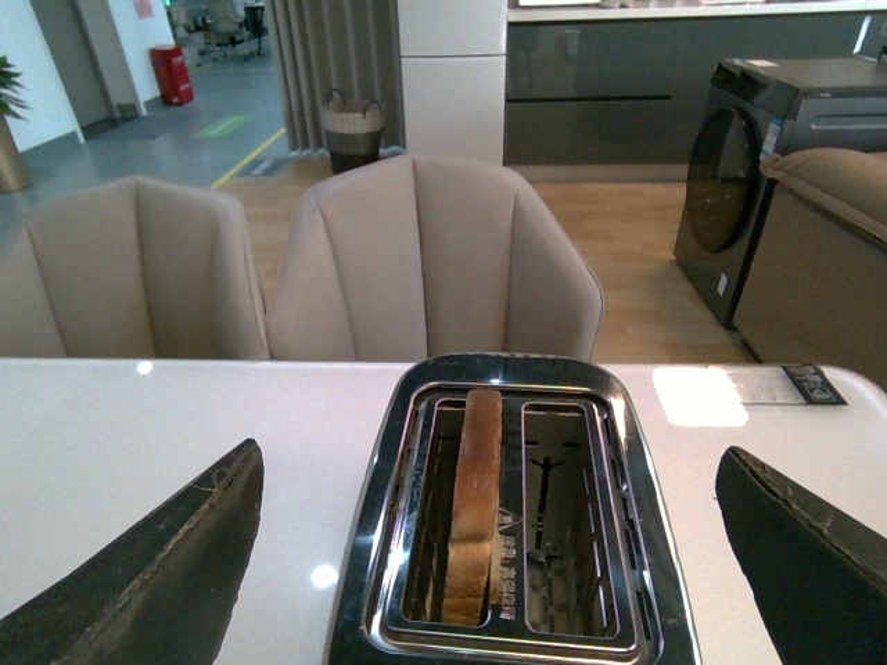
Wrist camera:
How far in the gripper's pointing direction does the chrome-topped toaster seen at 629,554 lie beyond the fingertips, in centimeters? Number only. 9.6
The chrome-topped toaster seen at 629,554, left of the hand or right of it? right
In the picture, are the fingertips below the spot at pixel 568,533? no
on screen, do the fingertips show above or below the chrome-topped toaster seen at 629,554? above
